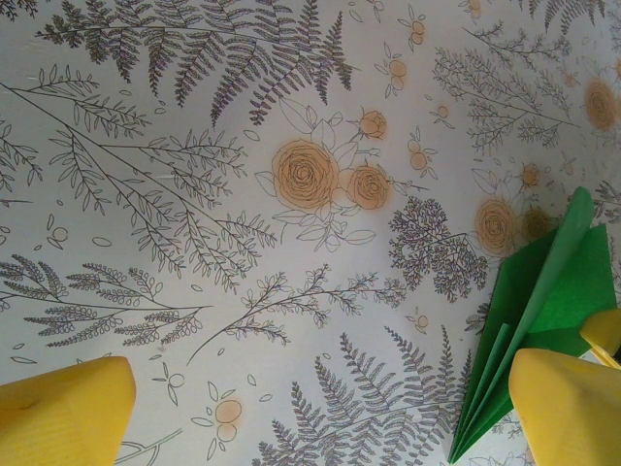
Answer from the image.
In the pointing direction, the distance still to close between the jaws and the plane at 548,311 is 145 millimetres.
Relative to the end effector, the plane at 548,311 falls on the right.
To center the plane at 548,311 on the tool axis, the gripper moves 163 millimetres right and 92 millimetres down.
